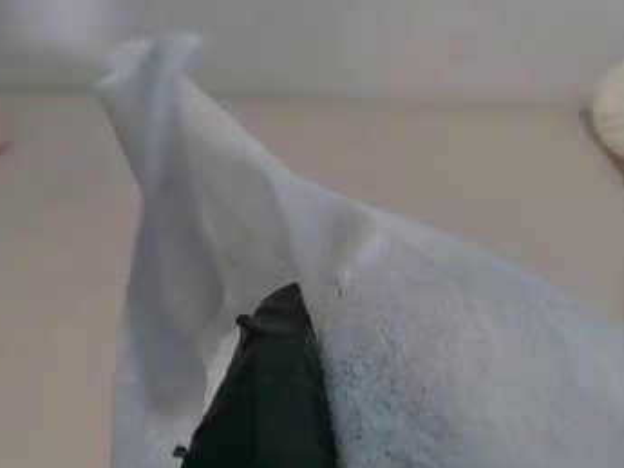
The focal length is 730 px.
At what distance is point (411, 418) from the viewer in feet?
0.222

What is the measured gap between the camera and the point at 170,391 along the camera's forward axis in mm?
146

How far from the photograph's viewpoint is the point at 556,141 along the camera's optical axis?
105.2 cm

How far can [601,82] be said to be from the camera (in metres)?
1.094

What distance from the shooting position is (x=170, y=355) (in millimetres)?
147

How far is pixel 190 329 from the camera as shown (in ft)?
0.477

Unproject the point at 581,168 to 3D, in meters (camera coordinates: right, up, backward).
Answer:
(0.340, 0.084, -0.978)

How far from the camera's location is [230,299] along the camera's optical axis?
13.6cm

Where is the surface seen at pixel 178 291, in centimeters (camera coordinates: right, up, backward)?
(-2.7, -1.1, -14.5)

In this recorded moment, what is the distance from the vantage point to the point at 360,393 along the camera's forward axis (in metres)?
0.070

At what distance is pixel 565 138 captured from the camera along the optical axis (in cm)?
106.2

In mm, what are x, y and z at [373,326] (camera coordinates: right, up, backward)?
(6, -9, -74)

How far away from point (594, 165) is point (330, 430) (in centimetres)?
99.2
